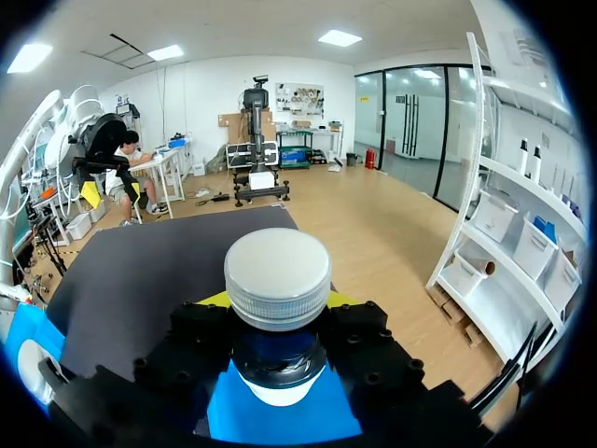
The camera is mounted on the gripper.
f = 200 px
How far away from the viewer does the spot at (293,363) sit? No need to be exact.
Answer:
Approx. 8 cm
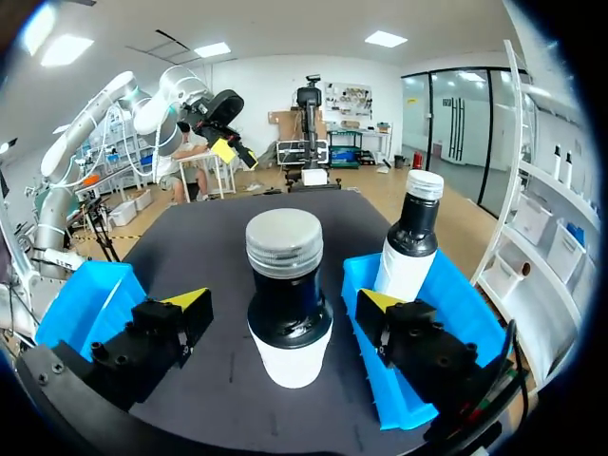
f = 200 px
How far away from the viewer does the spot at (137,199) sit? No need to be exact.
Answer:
Approx. 237 cm
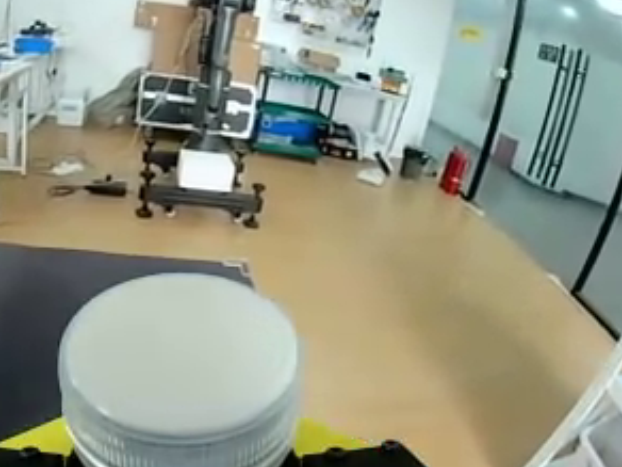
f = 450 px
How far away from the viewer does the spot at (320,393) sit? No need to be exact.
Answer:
Approx. 155 cm
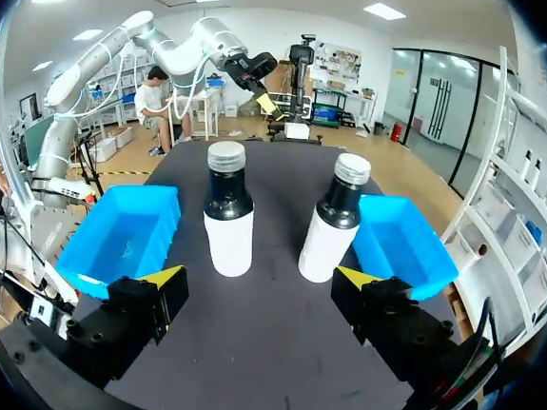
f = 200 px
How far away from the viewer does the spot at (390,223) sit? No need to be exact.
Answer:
Approx. 42 cm
